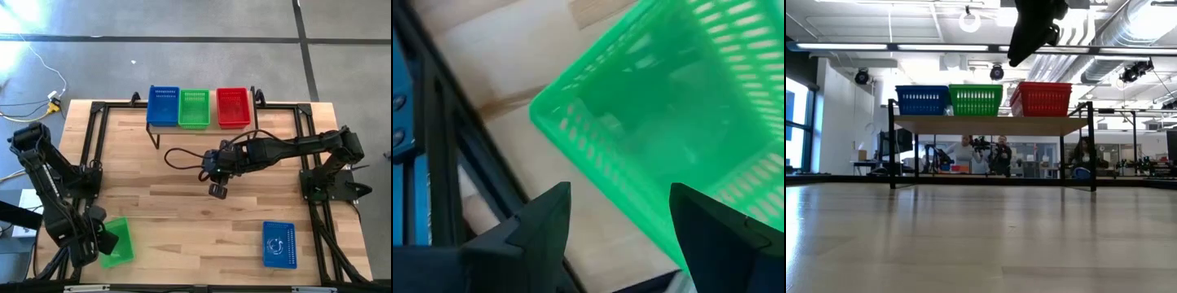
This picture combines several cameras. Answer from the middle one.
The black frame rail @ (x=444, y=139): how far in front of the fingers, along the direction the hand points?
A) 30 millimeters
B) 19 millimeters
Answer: A
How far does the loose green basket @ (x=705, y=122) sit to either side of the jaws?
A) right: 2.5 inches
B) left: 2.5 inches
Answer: A
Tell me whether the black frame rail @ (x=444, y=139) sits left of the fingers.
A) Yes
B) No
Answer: A
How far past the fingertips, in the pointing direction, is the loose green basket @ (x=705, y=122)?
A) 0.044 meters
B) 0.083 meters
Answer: B
